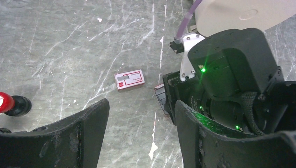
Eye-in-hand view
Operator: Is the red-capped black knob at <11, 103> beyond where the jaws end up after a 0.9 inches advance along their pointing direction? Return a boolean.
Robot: True
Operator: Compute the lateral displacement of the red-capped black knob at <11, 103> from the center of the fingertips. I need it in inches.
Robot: 9.2 inches left, more or less.
